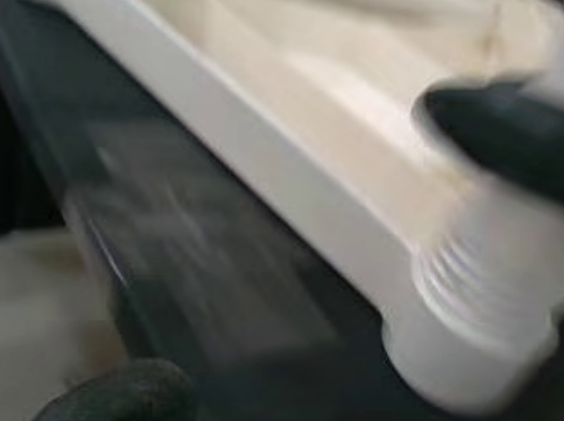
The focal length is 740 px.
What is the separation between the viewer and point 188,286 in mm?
280

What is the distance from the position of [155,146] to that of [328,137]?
0.082 m

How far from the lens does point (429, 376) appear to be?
0.259m

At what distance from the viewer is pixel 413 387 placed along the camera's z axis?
26.4 centimetres

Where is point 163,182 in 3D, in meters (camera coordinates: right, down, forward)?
(-0.050, -0.012, 0.332)

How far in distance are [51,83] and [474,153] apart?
22.7cm

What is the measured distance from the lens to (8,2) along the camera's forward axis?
42.8 cm

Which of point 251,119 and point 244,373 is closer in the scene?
point 244,373

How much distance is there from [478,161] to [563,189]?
0.029m

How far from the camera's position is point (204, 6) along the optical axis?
396 mm

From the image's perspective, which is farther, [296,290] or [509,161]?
[296,290]

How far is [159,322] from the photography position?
0.261 metres

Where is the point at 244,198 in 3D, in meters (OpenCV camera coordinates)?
(-0.016, -0.005, 0.337)

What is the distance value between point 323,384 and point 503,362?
0.212 feet

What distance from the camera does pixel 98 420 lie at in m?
0.077

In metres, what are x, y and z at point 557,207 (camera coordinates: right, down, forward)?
(0.085, -0.001, 0.220)

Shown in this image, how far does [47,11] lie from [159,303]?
0.769 ft

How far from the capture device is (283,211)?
326 mm

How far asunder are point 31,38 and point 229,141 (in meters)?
0.131

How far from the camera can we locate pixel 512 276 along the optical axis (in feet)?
0.786
